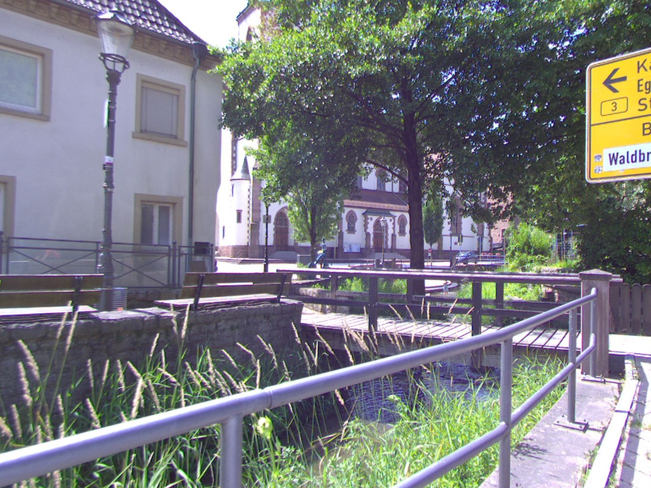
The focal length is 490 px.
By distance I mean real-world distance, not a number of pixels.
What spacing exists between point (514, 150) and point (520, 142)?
23.4 inches

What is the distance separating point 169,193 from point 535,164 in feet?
38.7

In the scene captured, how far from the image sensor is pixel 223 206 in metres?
61.3

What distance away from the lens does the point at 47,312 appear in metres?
5.16

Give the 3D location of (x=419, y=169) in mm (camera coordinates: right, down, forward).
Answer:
(3128, -2358, 16065)

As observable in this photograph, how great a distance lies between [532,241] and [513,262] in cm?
450

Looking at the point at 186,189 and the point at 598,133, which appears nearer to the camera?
the point at 598,133

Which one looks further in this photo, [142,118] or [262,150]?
[262,150]

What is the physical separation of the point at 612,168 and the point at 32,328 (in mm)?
5946

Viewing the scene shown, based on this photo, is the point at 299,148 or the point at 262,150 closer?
the point at 299,148

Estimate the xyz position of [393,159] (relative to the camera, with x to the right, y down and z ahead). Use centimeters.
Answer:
(262, -311, 1877)

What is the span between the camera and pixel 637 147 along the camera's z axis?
15.4 ft

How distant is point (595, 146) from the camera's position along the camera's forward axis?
5021 mm

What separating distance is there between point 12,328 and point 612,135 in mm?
6174

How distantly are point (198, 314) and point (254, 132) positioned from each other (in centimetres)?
987

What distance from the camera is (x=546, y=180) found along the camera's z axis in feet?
58.2

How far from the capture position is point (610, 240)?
15.6 metres

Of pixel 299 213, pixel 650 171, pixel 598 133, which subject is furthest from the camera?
pixel 299 213

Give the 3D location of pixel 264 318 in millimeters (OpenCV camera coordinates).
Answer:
(-872, 1030, 7238)

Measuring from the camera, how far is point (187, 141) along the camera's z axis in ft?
45.4

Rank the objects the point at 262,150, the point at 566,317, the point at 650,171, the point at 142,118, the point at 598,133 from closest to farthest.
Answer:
1. the point at 650,171
2. the point at 598,133
3. the point at 566,317
4. the point at 142,118
5. the point at 262,150

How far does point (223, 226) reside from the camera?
2424 inches

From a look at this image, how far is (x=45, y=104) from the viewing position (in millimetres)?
11629
